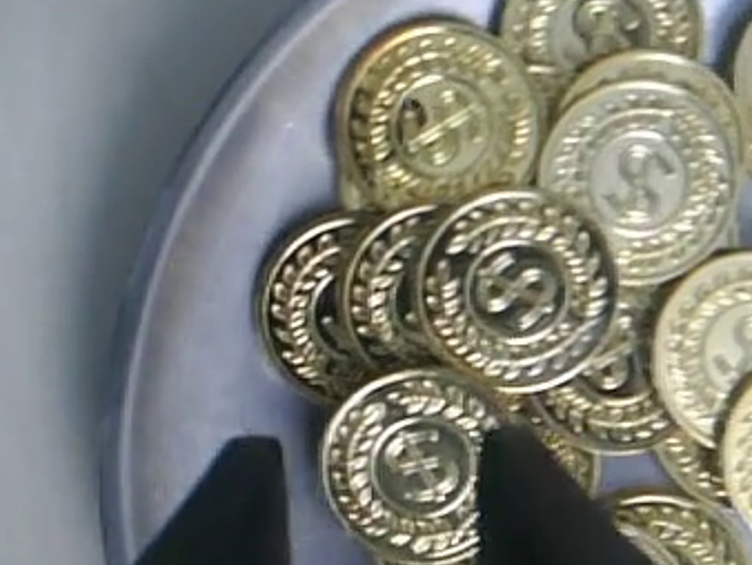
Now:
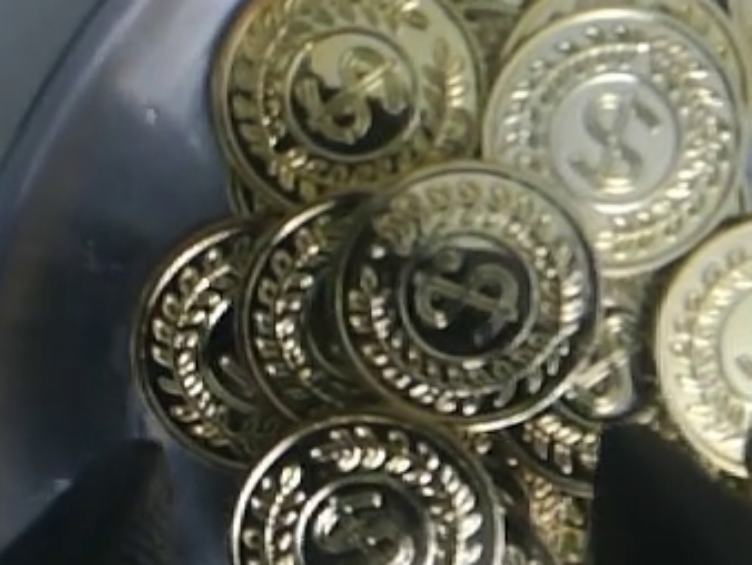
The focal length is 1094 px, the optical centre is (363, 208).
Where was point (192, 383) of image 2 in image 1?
[300, 335]
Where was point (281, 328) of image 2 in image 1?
[373, 299]
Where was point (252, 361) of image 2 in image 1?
[348, 322]
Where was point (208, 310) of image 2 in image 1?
[317, 280]
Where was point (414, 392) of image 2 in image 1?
[470, 358]
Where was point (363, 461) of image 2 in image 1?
[427, 407]
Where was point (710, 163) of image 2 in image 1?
[709, 206]
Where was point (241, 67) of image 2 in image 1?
[360, 97]
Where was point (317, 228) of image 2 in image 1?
[407, 226]
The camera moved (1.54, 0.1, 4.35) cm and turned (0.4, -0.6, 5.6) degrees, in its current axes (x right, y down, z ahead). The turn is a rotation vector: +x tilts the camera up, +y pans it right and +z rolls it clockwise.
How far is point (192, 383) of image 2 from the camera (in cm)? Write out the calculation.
Same point in image 1: (300, 335)
Lens distortion: small
Without the rotation = (300, 335) rotated by (-0.4, 0.6, -5.6) degrees = (324, 348)
Parallax in x = 324 − 192 = 132 px
Pixels from centre = 324 − 363 = -39 px
Depth = (focal length × move right − pixels from centre × move ahead) ÷ parallax = (1094 × 1.54 − (-39) × 4.35) ÷ 132 = (1684.76 − (-169.65)) ÷ 132 = 1854.41 ÷ 132 = 14.0 cm
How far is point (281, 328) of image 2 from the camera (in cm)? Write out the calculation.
Same point in image 1: (373, 299)
Lens distortion: small
Without the rotation = (373, 299) rotated by (-0.4, 0.6, -5.6) degrees = (394, 305)
Parallax in x = 394 − 281 = 113 px
Pixels from centre = 394 − 363 = 31 px
Depth = (focal length × move right − pixels from centre × move ahead) ÷ parallax = (1094 × 1.54 − 31 × 4.35) ÷ 113 = (1684.76 − 134.85) ÷ 113 = 1549.91 ÷ 113 = 13.7 cm
